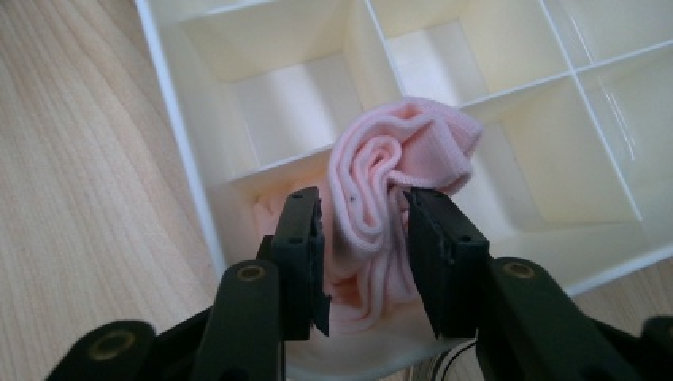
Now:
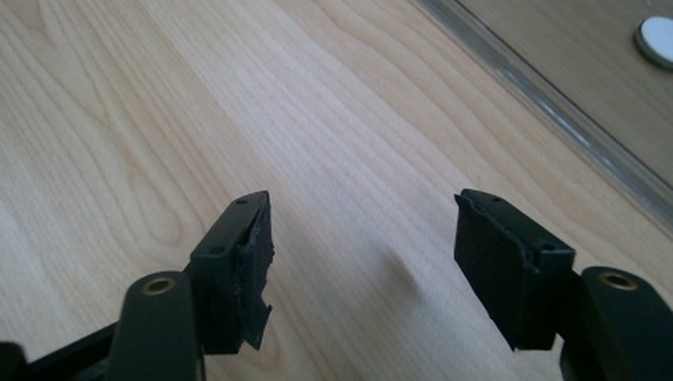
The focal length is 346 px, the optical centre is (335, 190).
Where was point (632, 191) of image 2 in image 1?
out of view
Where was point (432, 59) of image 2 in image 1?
out of view
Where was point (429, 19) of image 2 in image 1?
out of view
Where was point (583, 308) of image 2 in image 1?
on the gripper
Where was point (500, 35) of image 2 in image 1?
out of view
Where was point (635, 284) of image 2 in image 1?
on the gripper
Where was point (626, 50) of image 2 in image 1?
out of view
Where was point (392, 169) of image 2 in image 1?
out of view
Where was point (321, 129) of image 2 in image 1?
out of view
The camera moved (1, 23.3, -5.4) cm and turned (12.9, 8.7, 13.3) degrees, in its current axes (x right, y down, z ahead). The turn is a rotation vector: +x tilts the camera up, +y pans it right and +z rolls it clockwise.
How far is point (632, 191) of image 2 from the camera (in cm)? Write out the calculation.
Match in image 1: out of view, so can't triangulate
Depth ≈ 15.2 cm
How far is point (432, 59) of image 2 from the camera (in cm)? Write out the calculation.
Match in image 1: out of view, so can't triangulate
Depth ≈ 16.5 cm
